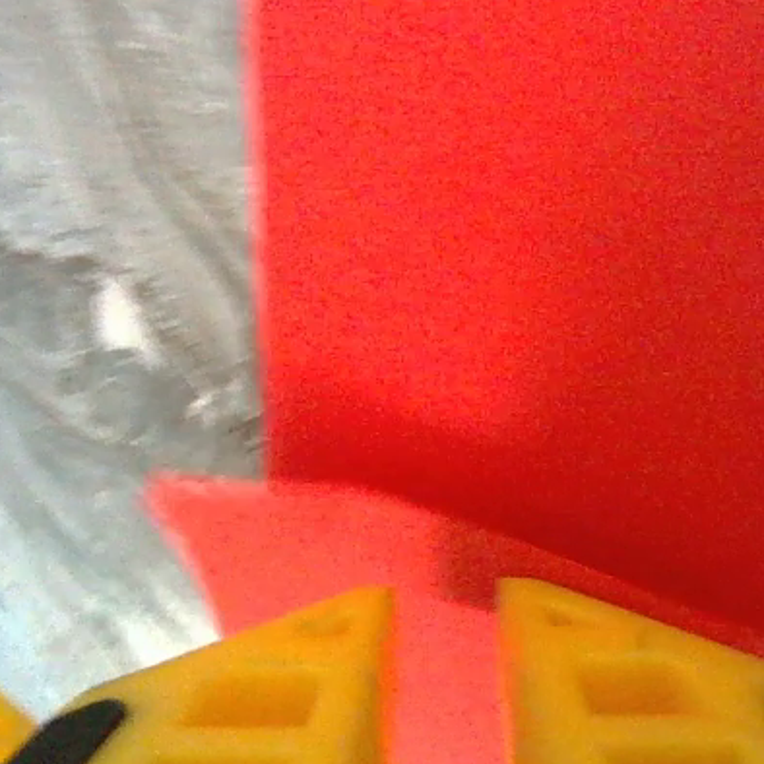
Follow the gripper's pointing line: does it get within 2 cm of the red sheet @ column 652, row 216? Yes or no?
no
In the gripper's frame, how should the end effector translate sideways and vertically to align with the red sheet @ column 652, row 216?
Go 2.1 cm to the right and 5.0 cm up.
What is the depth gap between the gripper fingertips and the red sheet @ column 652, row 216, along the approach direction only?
The red sheet @ column 652, row 216 is 0.5 cm ahead.
